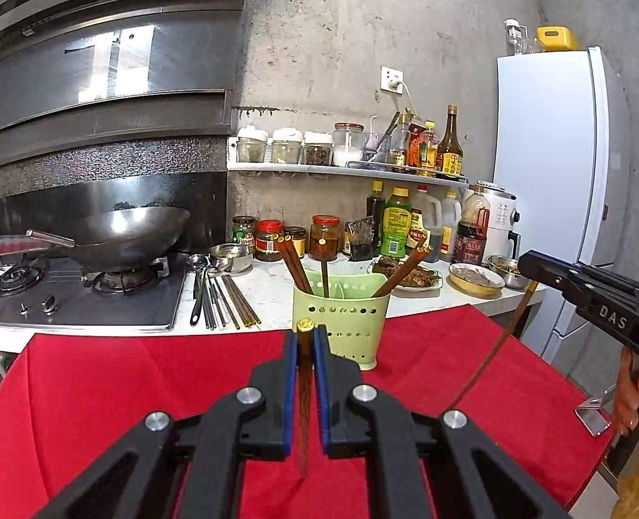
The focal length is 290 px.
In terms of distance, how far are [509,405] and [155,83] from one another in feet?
3.49

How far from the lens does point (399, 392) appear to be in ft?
1.27

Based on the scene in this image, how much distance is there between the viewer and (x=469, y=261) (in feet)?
2.93

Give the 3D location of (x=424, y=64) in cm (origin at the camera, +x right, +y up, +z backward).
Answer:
(40.0, 72.2, -85.6)

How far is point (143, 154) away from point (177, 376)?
26.02 inches

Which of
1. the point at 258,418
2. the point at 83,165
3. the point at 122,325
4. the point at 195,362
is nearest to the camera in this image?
the point at 258,418

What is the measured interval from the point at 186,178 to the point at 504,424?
36.78 inches

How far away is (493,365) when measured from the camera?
445mm

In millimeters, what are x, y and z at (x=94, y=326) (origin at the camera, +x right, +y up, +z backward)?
(-430, -125, -426)

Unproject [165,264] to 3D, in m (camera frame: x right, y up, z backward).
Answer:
(-0.376, -0.010, -0.644)

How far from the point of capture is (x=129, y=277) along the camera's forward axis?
0.58 m

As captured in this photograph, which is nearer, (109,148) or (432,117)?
(109,148)

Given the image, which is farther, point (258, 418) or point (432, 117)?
point (432, 117)

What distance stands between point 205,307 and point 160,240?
17.2 cm

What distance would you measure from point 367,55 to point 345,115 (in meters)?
0.24

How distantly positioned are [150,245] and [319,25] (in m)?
0.83

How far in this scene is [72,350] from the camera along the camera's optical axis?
352mm

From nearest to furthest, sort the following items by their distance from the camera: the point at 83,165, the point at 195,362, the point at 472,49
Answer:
the point at 195,362
the point at 83,165
the point at 472,49

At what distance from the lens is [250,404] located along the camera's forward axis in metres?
0.07

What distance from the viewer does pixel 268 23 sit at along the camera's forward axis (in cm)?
67.0

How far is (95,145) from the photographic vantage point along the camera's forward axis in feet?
2.08

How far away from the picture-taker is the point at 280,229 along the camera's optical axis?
854 millimetres
